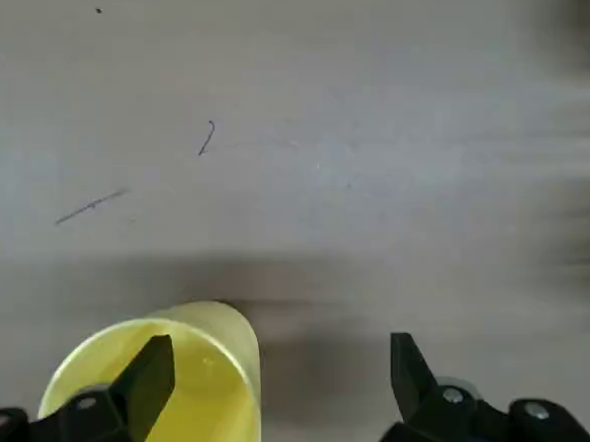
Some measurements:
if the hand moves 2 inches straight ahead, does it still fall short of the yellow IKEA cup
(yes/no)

no

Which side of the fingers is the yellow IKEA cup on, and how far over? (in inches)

left by 1.5 inches

